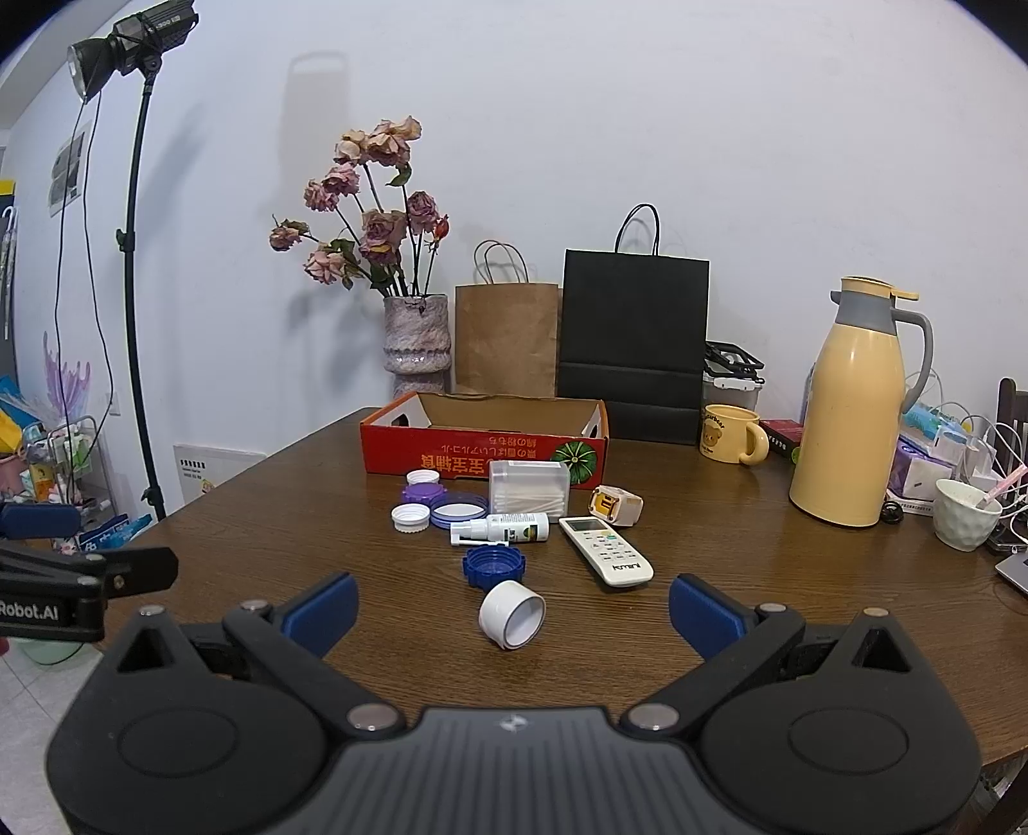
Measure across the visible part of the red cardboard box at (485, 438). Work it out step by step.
Physical size: about 32.7 cm
Edge pixels: (361, 432), (606, 445)
Apparent size = sqrt((606 - 361)^2 + (445 - 432)^2) = 245 px
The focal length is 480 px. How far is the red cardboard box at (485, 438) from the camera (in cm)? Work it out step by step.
Depth = focal length * physical size / apparent size = 480 * 32.7 / 245 = 64.1 cm
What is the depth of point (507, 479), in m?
0.498
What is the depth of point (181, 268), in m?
1.035
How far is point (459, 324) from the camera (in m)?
0.917
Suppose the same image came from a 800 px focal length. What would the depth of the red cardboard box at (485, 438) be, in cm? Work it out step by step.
Depth = focal length * physical size / apparent size = 800 * 32.7 / 245 = 106.8 cm
